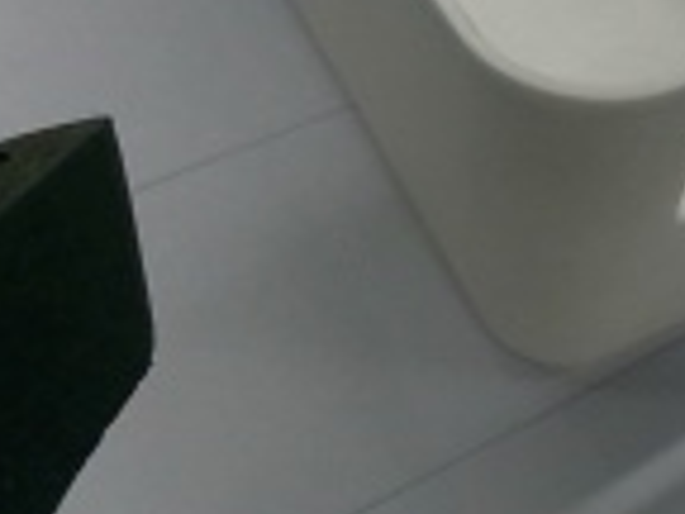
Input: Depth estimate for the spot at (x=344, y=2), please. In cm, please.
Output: roughly 21 cm
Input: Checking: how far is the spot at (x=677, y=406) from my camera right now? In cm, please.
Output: roughly 20 cm
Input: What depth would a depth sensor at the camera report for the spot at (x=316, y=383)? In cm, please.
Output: roughly 22 cm
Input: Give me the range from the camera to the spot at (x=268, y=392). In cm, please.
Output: roughly 22 cm
